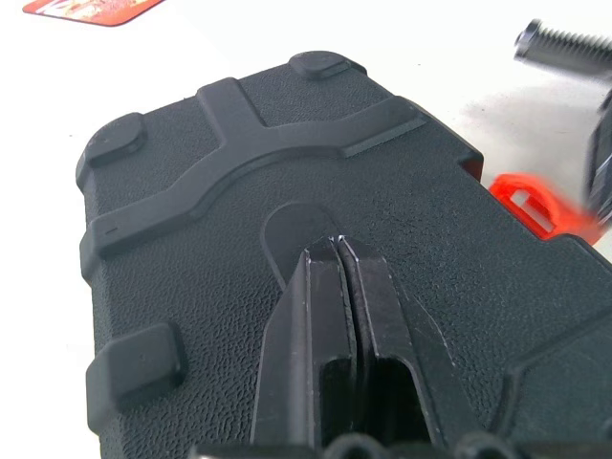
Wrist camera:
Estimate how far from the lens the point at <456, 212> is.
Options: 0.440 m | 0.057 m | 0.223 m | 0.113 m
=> 0.113 m
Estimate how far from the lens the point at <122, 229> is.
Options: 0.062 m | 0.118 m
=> 0.118 m
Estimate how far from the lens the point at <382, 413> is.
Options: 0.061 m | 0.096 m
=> 0.061 m
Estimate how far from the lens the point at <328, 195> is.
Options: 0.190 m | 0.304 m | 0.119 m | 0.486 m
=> 0.119 m
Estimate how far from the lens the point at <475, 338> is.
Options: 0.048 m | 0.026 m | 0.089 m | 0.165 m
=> 0.089 m
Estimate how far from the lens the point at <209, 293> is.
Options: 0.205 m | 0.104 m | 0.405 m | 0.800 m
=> 0.104 m
